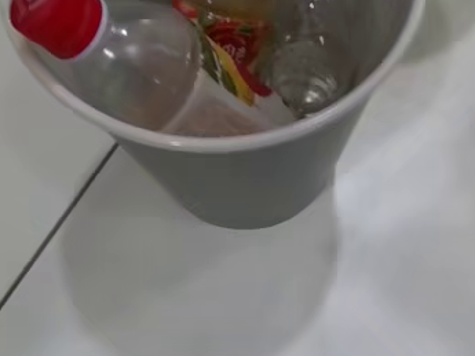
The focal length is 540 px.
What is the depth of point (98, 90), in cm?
24.5
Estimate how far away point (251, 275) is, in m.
0.446
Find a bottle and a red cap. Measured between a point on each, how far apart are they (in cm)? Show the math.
Bottle: pixel (321, 26), depth ≈ 31.2 cm
Red cap: pixel (54, 11), depth ≈ 21.6 cm
Gap across the image ≈ 11.2 cm
Depth gap = 31.2 - 21.6 = 9.6 cm
Total distance = sqrt(gap across the image^2 + depth gap^2) = sqrt(11.2^2 + 9.6^2) = 14.8 cm
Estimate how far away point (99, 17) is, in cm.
23.1
